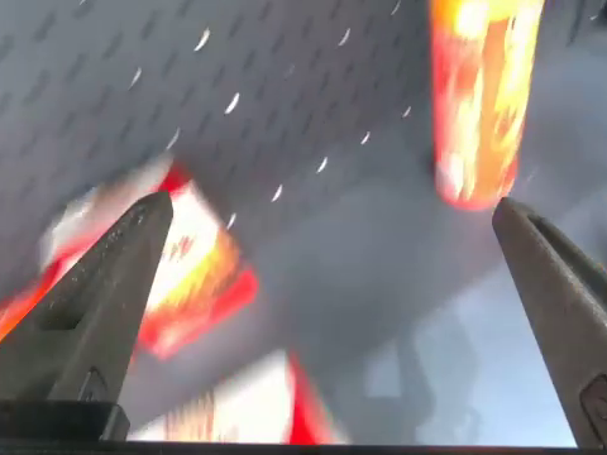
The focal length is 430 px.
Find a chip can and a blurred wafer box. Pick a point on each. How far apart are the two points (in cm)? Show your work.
Chip can: pixel (478, 95), depth ≈ 28.6 cm
Blurred wafer box: pixel (180, 271), depth ≈ 30.9 cm
Gap in the image plane ≈ 24.1 cm
Depth gap = 30.9 - 28.6 = 2.3 cm
Distance = √(gap in the image plane² + depth gap²) = √(24.1² + 2.3²) = 24.2 cm
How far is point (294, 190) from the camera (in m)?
0.393
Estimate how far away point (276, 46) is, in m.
0.308
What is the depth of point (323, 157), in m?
0.391
